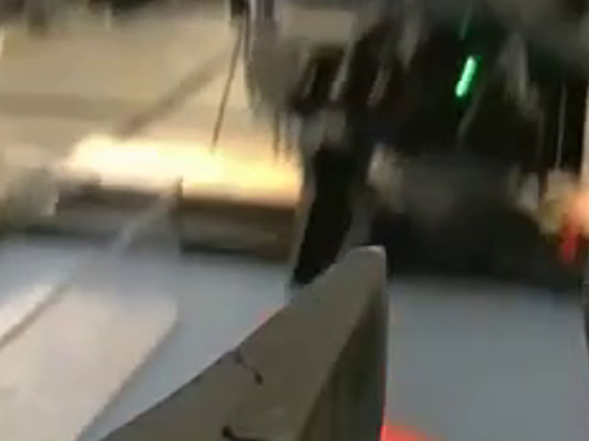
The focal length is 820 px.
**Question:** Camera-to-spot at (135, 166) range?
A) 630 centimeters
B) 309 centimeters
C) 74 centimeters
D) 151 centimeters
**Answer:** C) 74 centimeters

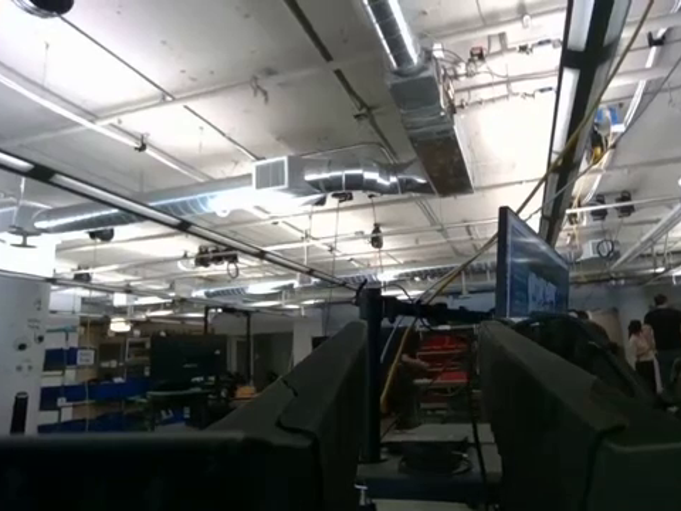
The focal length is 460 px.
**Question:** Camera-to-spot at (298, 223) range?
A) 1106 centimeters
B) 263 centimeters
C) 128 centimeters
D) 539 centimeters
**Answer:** D) 539 centimeters

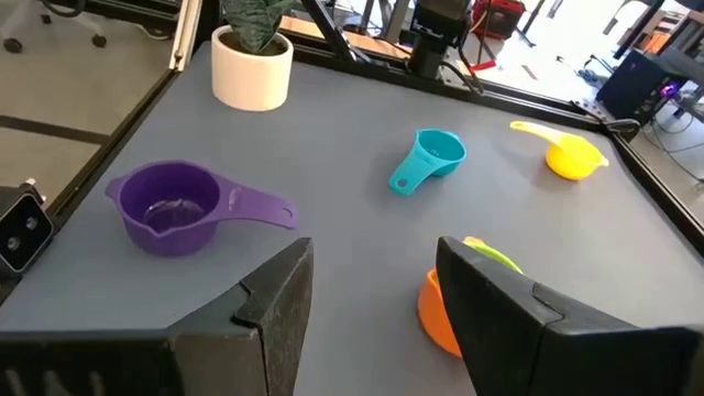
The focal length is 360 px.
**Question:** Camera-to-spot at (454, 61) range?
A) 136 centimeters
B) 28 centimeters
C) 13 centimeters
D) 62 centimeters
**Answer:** D) 62 centimeters

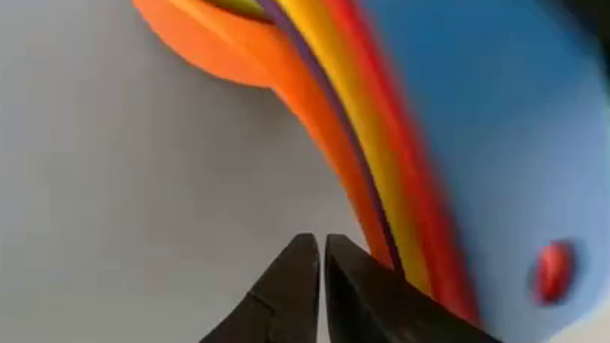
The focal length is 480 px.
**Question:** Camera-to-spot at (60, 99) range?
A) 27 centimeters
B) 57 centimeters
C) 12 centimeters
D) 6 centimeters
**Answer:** C) 12 centimeters

